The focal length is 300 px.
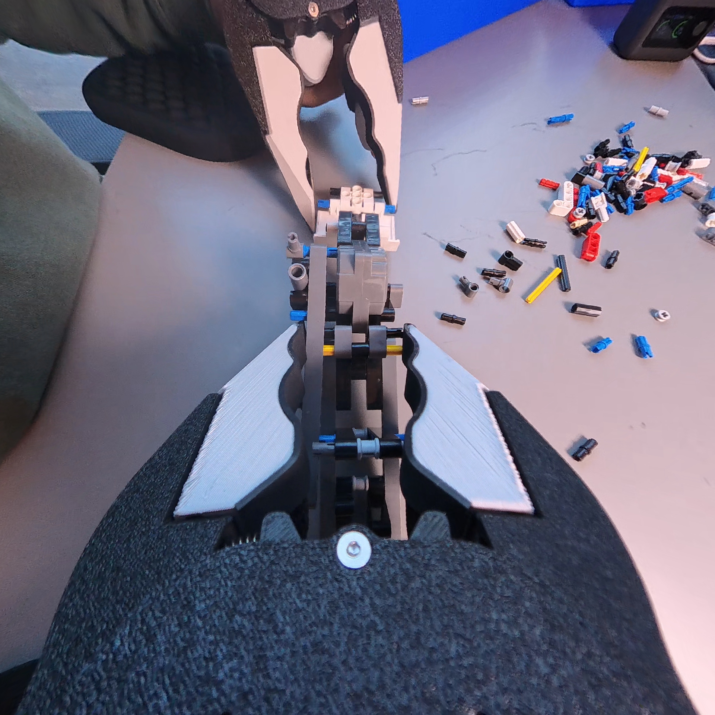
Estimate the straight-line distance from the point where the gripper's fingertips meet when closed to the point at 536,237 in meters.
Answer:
0.180

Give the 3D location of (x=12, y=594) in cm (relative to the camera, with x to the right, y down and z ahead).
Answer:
(-16.5, 11.3, 14.3)

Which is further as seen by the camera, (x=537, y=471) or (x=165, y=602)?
(x=537, y=471)

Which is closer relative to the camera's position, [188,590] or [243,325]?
[188,590]

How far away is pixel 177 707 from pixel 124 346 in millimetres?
207

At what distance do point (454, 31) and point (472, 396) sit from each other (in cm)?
43.6

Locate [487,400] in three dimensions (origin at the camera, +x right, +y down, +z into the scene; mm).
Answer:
(39, 13, 90)

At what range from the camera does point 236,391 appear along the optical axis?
9.3 cm

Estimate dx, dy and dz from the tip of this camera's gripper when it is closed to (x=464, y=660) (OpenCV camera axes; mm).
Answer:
(14, 55, -112)

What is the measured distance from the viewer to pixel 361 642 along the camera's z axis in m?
0.042

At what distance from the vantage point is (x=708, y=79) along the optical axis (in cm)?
32.3

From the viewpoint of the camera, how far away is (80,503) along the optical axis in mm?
159

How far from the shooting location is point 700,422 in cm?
18.4

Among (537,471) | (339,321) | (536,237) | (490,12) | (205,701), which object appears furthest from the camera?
(490,12)

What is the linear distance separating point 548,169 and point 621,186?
0.057 metres

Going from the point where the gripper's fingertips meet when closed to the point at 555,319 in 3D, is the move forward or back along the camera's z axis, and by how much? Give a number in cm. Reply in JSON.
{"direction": "forward", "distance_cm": 5.5}

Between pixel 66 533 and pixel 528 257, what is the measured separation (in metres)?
0.333

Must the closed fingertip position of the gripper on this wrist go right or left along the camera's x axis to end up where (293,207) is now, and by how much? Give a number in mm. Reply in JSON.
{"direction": "left", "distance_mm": 51}

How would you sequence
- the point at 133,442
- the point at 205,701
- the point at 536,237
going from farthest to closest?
the point at 536,237 → the point at 133,442 → the point at 205,701

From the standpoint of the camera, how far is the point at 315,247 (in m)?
0.140

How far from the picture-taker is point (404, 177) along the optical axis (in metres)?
0.256

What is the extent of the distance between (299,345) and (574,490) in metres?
0.096

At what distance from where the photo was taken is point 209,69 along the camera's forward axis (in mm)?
270

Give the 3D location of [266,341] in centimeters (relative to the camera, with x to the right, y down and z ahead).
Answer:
(-6.0, -1.0, 19.6)

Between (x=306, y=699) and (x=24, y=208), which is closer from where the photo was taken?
(x=306, y=699)

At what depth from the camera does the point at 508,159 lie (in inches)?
10.53

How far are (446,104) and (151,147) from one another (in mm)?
277
